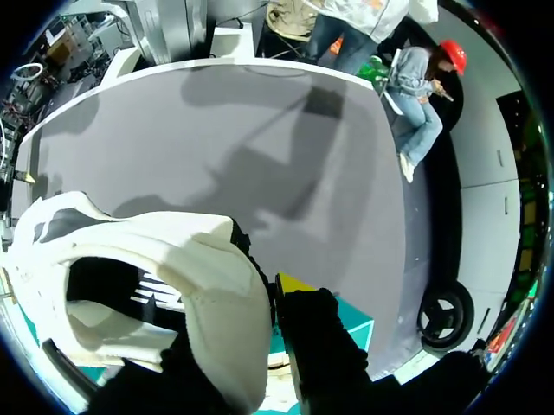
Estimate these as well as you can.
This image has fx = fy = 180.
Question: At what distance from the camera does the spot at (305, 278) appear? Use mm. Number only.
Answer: 378

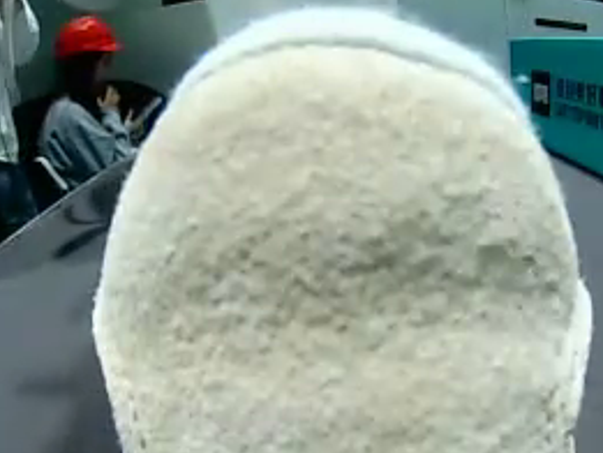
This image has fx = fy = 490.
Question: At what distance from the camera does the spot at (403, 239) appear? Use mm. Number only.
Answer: 53

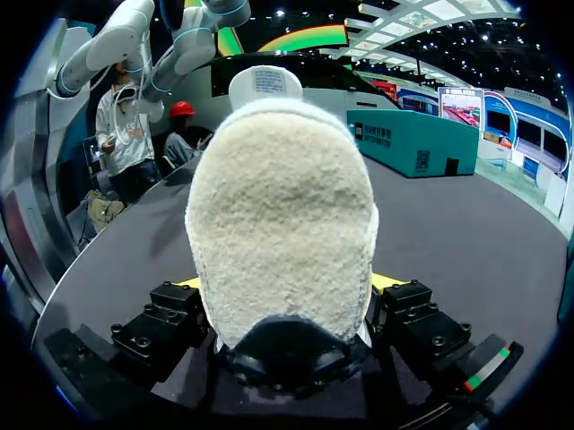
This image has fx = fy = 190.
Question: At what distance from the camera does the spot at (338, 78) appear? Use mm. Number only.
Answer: 2179

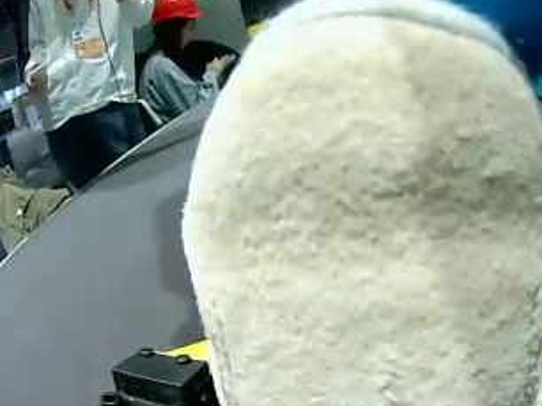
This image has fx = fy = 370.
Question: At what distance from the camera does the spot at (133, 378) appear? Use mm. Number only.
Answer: 77

